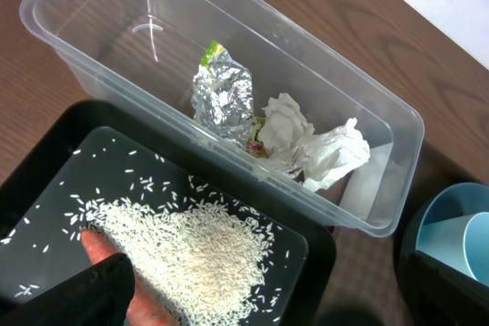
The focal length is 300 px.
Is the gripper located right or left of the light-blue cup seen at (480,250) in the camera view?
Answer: left
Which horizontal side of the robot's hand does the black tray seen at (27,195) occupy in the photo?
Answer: left
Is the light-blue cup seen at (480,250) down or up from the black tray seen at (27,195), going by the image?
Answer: down
